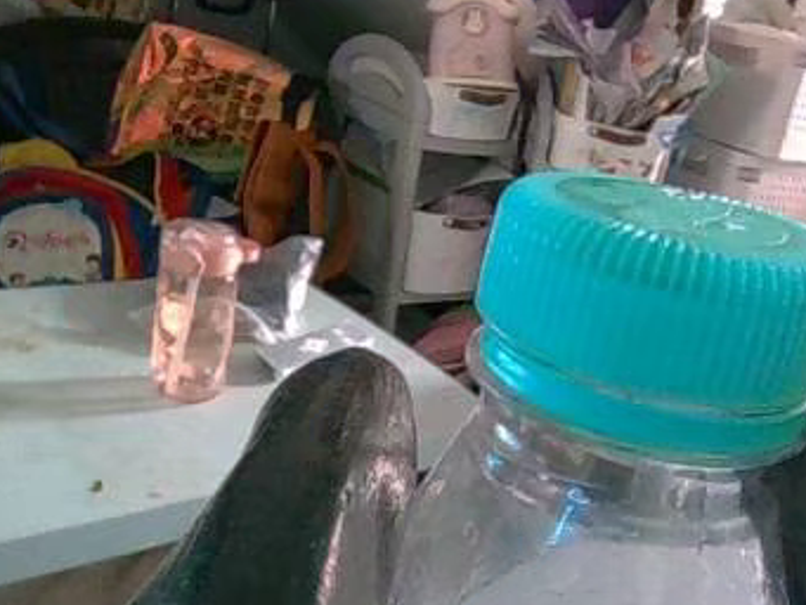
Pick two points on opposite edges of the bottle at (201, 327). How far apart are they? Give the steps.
Real size ~ 18.7 cm
Endpoints: (195, 399), (212, 223)
Size in pixels = sqrt((212 - 195)**2 + (399 - 223)**2) = 177 px
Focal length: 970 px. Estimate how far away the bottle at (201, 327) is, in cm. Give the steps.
Distance = focal length * real size / size in pixels = 970 * 18.7 / 177 = 102.5 cm
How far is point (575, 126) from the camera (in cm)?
150.4
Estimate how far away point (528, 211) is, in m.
0.076
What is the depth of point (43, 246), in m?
1.332
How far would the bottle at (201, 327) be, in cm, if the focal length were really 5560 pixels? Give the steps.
Distance = focal length * real size / size in pixels = 5560 * 18.7 / 177 = 587.4 cm
